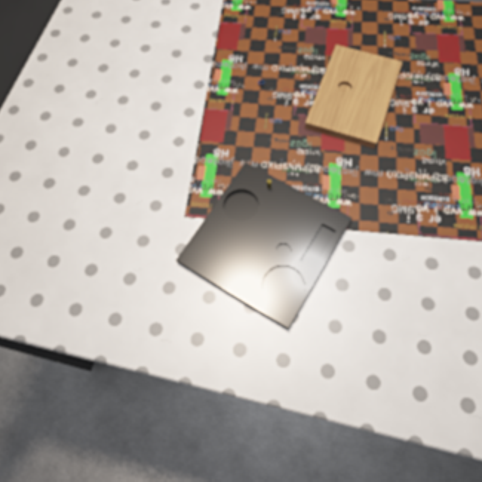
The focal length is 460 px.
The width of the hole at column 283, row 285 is 53 mm.
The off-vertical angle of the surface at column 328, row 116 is 90°.
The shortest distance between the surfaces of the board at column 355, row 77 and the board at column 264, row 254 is 98 mm.
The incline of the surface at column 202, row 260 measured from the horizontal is 0°.
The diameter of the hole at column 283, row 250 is 20 mm.
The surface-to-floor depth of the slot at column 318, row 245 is 7 mm.
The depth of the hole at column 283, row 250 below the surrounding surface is 4 mm.
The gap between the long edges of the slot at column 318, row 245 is 20 mm.
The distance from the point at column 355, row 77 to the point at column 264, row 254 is 310 mm.
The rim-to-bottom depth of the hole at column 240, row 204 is 9 mm.
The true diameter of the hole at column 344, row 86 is 21 mm.
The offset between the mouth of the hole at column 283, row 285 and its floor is 5 mm.
